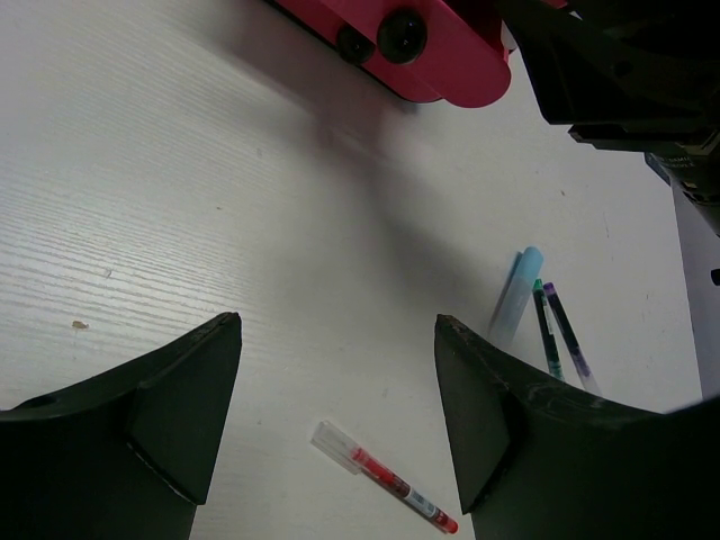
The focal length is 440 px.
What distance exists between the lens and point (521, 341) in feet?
1.423

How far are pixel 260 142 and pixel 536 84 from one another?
17.8cm

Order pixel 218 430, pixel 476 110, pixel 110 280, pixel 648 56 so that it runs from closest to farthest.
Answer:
pixel 218 430
pixel 648 56
pixel 110 280
pixel 476 110

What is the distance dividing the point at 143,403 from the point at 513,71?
57.7cm

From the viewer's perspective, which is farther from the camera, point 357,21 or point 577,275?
point 577,275

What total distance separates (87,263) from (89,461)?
190 millimetres

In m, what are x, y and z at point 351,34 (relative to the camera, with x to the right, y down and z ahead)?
(0.000, -0.172, 0.315)

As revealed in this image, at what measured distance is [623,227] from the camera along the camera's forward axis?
63.6 centimetres

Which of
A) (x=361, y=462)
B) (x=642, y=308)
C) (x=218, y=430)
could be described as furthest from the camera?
(x=642, y=308)

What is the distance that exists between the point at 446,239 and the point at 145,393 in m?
0.341

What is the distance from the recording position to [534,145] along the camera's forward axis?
20.79 inches

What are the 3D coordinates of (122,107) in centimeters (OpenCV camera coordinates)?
(-13.2, -9.6, 25.3)

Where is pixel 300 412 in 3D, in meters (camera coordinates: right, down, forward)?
(-0.032, 0.087, 0.279)

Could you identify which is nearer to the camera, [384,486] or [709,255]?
[384,486]

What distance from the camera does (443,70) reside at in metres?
0.294

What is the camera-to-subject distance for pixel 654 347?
617 mm

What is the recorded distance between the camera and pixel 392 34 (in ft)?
0.849

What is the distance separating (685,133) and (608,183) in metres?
0.487

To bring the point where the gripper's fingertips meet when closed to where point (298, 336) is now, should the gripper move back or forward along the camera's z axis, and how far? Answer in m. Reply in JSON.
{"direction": "forward", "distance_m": 0.140}

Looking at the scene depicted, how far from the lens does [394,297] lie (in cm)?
34.6

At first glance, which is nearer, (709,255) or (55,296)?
(55,296)

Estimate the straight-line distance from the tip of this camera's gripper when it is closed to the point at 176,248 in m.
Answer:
0.146

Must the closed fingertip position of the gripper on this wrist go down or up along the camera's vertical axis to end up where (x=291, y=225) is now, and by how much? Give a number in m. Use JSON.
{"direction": "up", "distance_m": 0.050}

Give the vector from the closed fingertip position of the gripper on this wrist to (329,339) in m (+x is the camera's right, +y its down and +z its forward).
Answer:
(-0.010, 0.028, 0.154)

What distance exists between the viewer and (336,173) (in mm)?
337

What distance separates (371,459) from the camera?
0.982ft

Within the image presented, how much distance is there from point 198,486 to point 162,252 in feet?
0.550
